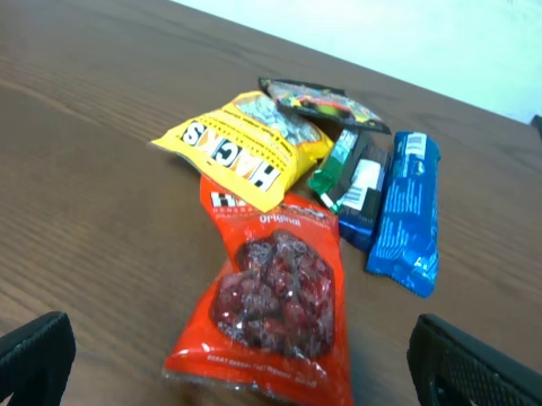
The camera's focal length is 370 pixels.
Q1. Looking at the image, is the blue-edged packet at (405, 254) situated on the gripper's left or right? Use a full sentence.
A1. To bring the tool in line with the blue-edged packet at (405, 254), nudge it right.

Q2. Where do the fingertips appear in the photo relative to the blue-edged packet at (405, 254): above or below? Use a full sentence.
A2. The fingertips appear below the blue-edged packet at (405, 254) in the photo.

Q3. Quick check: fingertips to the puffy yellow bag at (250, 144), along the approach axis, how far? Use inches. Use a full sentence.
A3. For the fingertips to be even with the puffy yellow bag at (250, 144), the arm must advance 8 inches.

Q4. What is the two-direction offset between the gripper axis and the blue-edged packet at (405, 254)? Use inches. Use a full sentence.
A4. The in-plane displacement from the gripper axis to the blue-edged packet at (405, 254) amounts to 5 inches to the right and 3 inches down.

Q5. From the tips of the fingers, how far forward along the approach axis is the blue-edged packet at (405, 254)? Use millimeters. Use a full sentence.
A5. Ignoring sideways offset, the blue-edged packet at (405, 254) is ahead of the fingertips along the approach axis by 159 millimeters.

